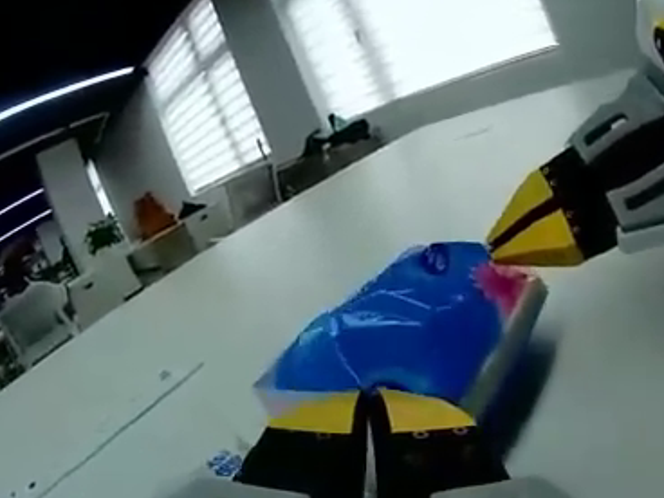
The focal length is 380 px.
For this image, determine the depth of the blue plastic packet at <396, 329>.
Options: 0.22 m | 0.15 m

0.15 m

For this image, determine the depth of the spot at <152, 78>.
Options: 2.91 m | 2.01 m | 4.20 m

4.20 m

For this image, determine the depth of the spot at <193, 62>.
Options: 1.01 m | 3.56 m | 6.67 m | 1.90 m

3.56 m

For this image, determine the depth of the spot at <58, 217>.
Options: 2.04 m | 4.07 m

4.07 m

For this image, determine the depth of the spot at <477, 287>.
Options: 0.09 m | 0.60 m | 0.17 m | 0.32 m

0.17 m

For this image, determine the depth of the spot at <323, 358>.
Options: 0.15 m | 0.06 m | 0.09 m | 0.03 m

0.15 m

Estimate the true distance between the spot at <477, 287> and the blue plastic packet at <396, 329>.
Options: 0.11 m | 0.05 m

0.05 m

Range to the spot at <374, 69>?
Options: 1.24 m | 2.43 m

2.43 m

